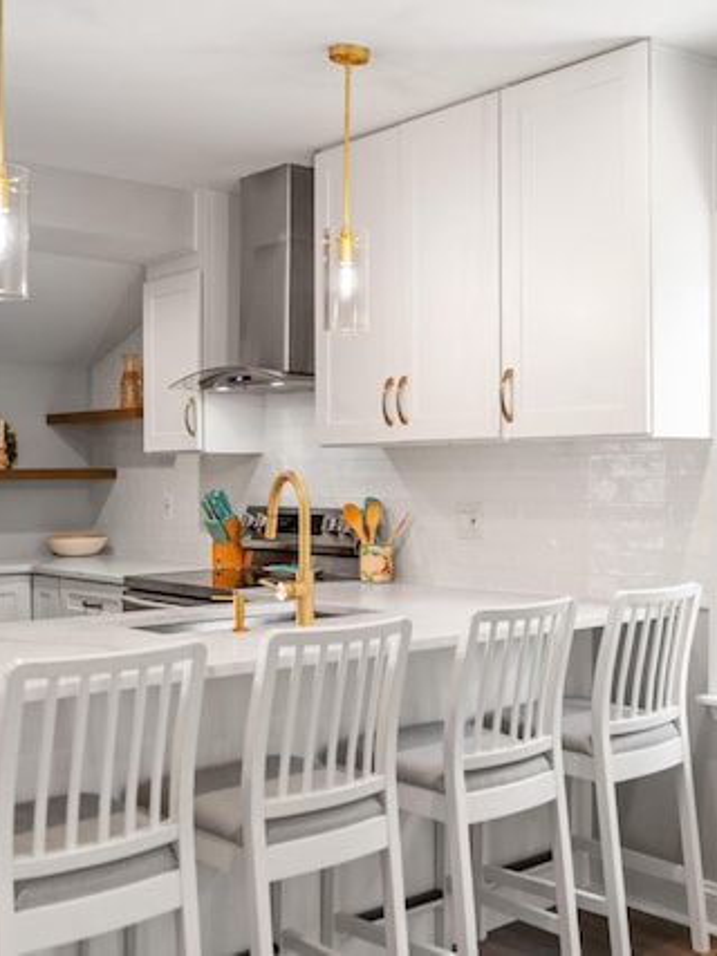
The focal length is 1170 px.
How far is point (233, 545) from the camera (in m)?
4.96
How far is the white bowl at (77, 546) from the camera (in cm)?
588.9
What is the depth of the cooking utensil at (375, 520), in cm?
441.8
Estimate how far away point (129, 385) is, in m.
5.74
